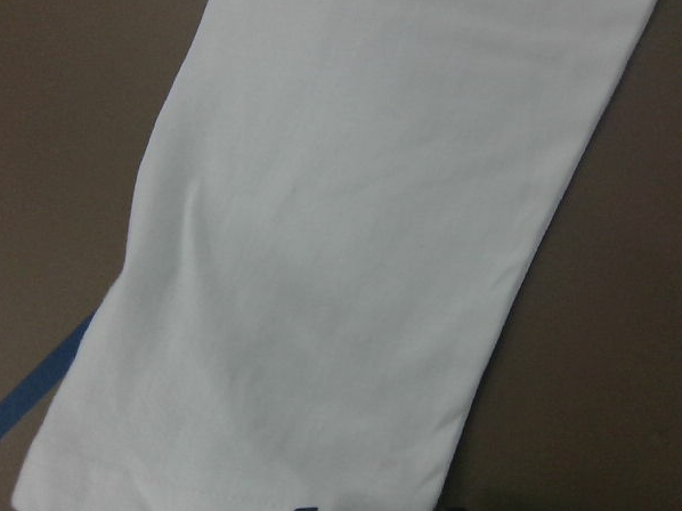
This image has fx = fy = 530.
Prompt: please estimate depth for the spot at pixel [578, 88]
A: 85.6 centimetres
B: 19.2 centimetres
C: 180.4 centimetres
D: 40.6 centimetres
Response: B

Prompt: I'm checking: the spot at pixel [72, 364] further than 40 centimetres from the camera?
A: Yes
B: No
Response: B

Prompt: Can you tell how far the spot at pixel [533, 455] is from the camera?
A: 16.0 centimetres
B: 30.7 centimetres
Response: A

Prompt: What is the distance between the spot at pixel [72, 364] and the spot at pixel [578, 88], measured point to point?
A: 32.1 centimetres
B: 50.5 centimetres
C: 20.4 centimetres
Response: C

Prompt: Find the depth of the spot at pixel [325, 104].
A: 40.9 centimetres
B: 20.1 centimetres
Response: B

